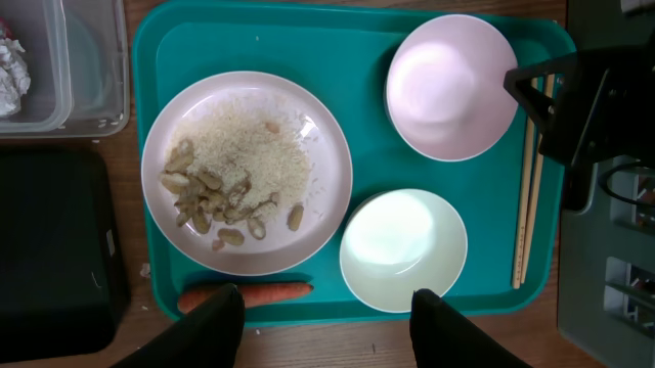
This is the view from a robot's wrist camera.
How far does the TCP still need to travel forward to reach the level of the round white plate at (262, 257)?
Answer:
The round white plate at (262, 257): 19.0 centimetres.
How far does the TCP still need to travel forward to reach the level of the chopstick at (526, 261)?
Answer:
The chopstick at (526, 261): 22.1 centimetres.
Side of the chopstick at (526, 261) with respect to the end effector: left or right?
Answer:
right
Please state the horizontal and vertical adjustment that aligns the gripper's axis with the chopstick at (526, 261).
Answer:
Shift 22.0 centimetres right and 16.5 centimetres down.
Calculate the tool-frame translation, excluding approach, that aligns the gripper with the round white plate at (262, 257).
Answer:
Go 6.4 centimetres left and 13.4 centimetres down.
